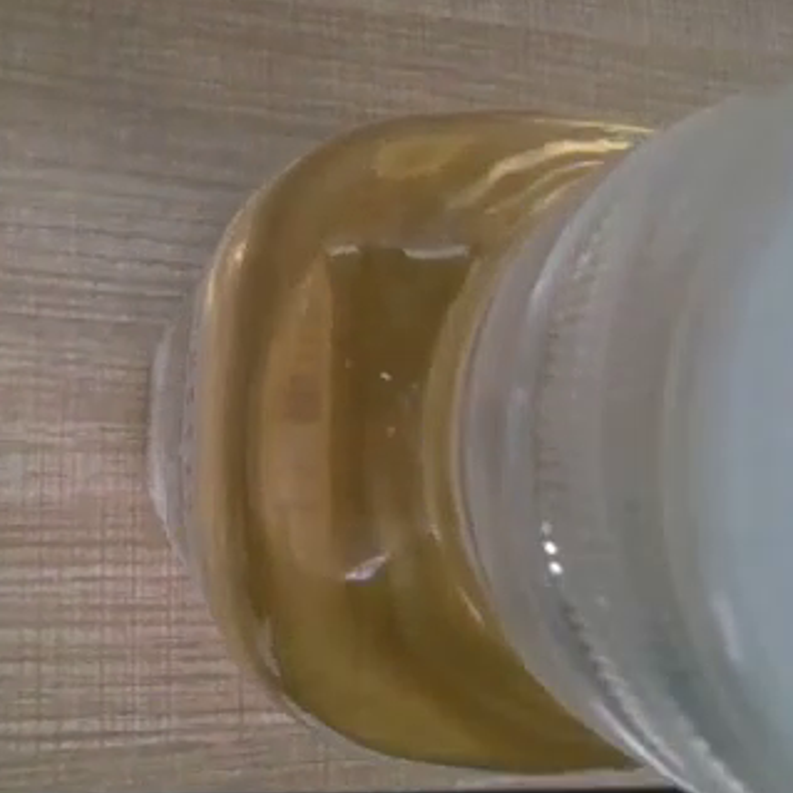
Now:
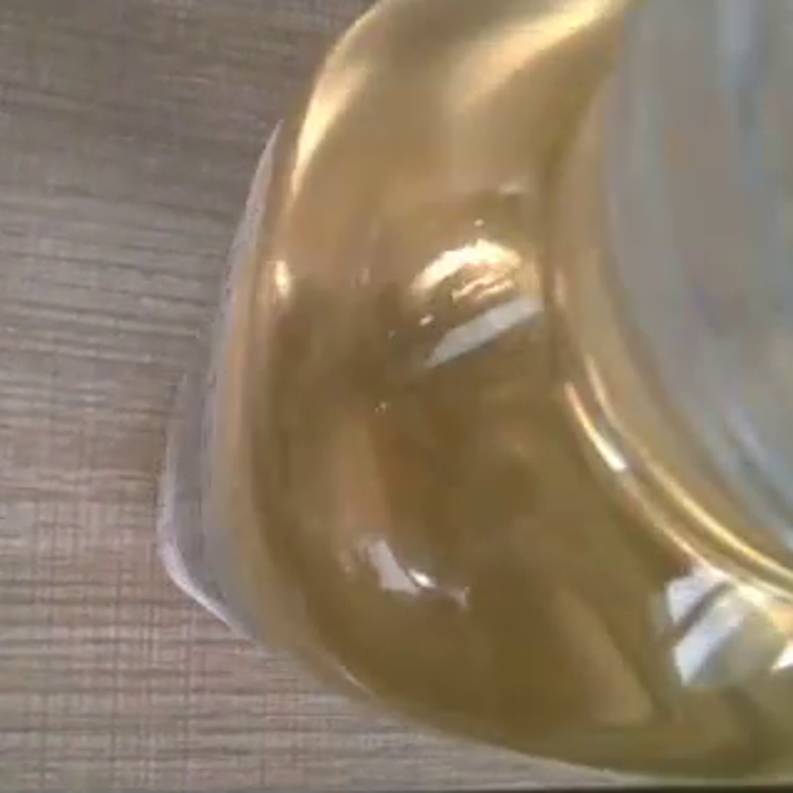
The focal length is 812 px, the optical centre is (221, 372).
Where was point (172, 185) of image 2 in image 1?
[144, 154]
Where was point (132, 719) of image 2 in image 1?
[119, 649]
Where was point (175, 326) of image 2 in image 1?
[149, 288]
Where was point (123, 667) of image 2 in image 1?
[109, 602]
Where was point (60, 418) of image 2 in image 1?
[44, 376]
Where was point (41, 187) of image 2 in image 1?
[19, 160]
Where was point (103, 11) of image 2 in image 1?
out of view
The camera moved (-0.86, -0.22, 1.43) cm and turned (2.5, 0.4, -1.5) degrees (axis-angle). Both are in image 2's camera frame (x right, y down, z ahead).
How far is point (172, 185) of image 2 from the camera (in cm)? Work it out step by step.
In image 1: (144, 154)
Lens distortion: small
Corrected for the turn = (144, 154) rotated by (-2.5, -0.4, 1.5) degrees = (144, 189)
Parallax in x = 144 - 172 = -28 px
Pixels from centre = 144 - 221 = -77 px
Depth = (focal length * move right - pixels from centre * move ahead) / parallax = (812 * (-0.86) - (-77) * 1.43) / (-28) = (-698.32 - (-110.11)) / (-28) = -588.21 / (-28) = 21.0 cm
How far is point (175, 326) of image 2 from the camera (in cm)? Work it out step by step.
In image 1: (149, 288)
Lens distortion: small
Corrected for the turn = (149, 288) rotated by (-2.5, -0.4, 1.5) degrees = (145, 322)
Parallax in x = 145 - 175 = -30 px
Pixels from centre = 145 - 221 = -76 px
Depth = (focal length * move right - pixels from centre * move ahead) / parallax = (812 * (-0.86) - (-76) * 1.43) / (-30) = (-698.32 - (-108.68)) / (-30) = -589.64 / (-30) = 19.7 cm
